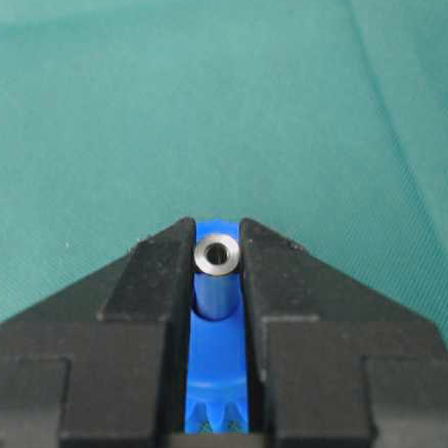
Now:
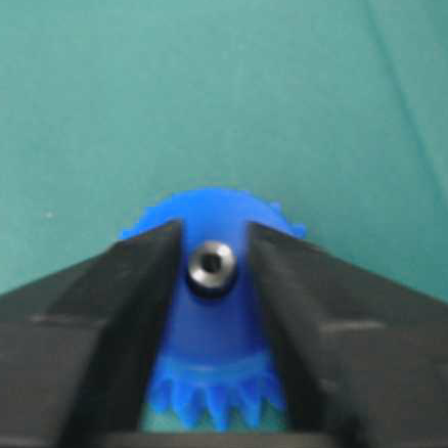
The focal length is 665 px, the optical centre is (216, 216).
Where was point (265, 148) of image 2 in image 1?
[268, 183]
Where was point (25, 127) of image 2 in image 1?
[44, 163]
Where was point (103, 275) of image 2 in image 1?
on the gripper
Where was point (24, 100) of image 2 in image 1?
[43, 138]
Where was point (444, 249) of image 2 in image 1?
[434, 277]
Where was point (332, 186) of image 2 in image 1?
[331, 219]
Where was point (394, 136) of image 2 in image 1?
[387, 172]
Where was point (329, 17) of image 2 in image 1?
[327, 61]
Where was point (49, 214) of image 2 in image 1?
[67, 244]
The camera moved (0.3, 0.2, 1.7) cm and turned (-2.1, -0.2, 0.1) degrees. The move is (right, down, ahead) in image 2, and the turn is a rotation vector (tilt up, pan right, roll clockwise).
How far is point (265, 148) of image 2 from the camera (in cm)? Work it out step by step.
In image 1: (268, 183)
Lens distortion: small
Without the rotation = (268, 183) rotated by (2.1, 0.2, -0.1) degrees = (270, 158)
Disparity in y = 158 − 148 = 10 px
Pixels from centre = 158 − 216 = -58 px
Depth = (focal length × move down − pixels from centre × move ahead) ÷ disparity = (665 × 0.2 − (-58) × 1.7) ÷ 10 = (133 − (-98.6)) ÷ 10 = 231.6 ÷ 10 = 23.2 cm
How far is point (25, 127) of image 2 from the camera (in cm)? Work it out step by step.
In image 1: (44, 163)
Lens distortion: small
Without the rotation = (44, 163) rotated by (2.1, 0.2, -0.1) degrees = (46, 139)
Disparity in x = 46 − 25 = 21 px
Pixels from centre = 46 − 216 = -170 px
Depth = (focal length × move right − pixels from centre × move ahead) ÷ disparity = (665 × 0.3 − (-170) × 1.7) ÷ 21 = (199.5 − (-289)) ÷ 21 = 488.5 ÷ 21 = 23.3 cm
